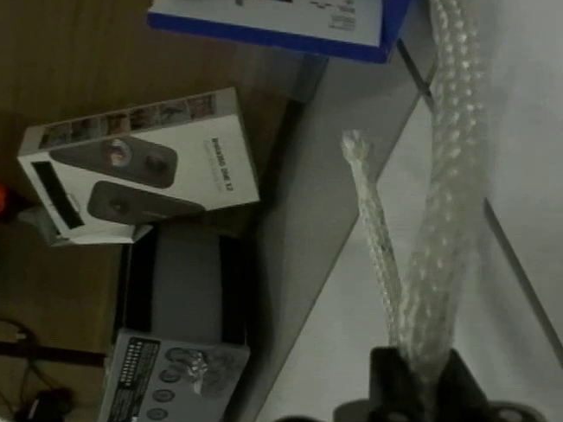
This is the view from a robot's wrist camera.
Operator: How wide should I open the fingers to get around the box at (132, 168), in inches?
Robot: 5.2
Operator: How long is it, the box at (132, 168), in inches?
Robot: 9.0
